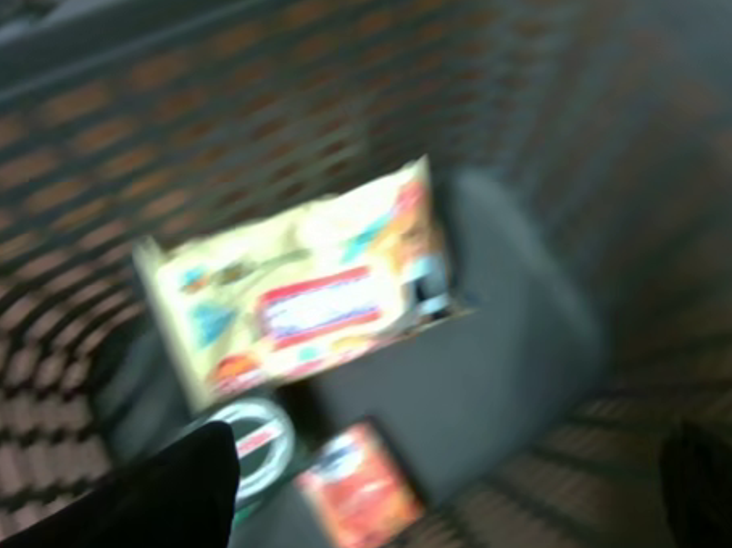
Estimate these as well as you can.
quick check: the packet at [353, 485] left or right of the tool tip
Answer:
Confirmed: left.
Teleop check: in the wrist view, should I jog up or down to line up with the packet at [353, 485], and how far? No need to be exact.
Answer:
Jog 212 mm down.
Quick check: fingertips to the packet at [353, 485], along the approach axis, how far? No need to be exact.
Answer:
The packet at [353, 485] is 177 mm ahead.
